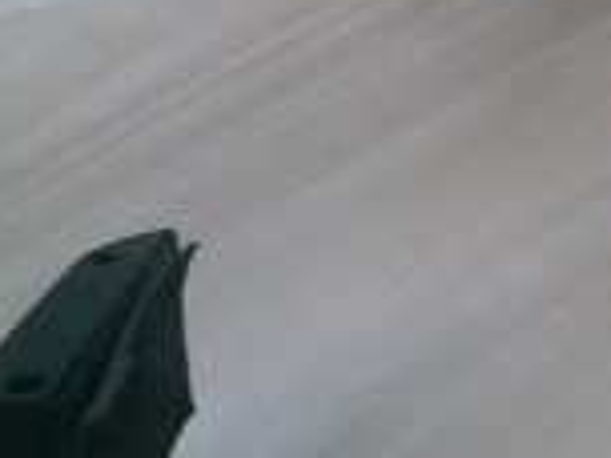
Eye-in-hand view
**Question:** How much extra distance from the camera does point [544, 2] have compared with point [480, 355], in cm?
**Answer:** 5.5

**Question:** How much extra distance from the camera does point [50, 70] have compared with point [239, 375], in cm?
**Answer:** 3.2

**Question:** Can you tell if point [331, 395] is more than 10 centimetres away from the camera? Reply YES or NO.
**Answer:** YES

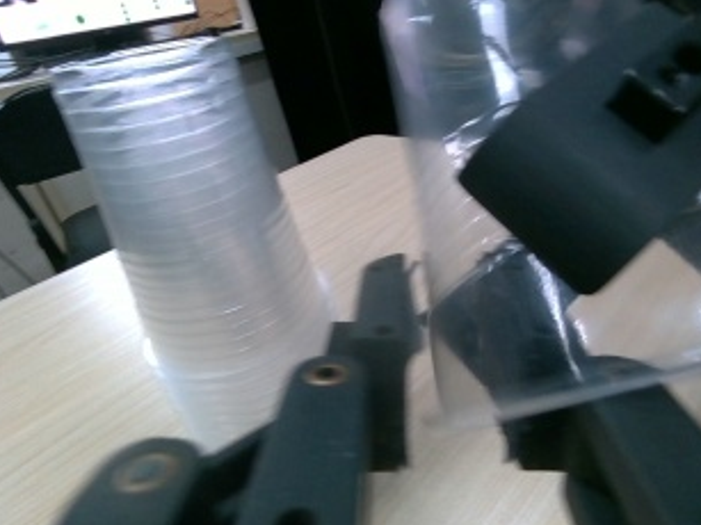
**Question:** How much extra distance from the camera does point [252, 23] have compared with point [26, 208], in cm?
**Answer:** 50.7

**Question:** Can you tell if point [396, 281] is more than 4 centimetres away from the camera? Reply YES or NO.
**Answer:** YES

